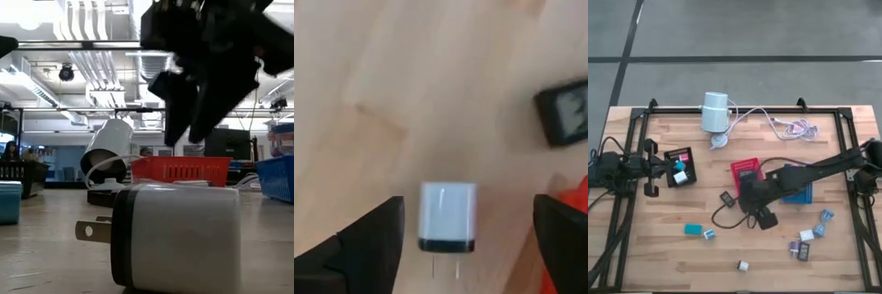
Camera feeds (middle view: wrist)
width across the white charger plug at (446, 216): 0.03 m
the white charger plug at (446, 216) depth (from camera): 0.15 m
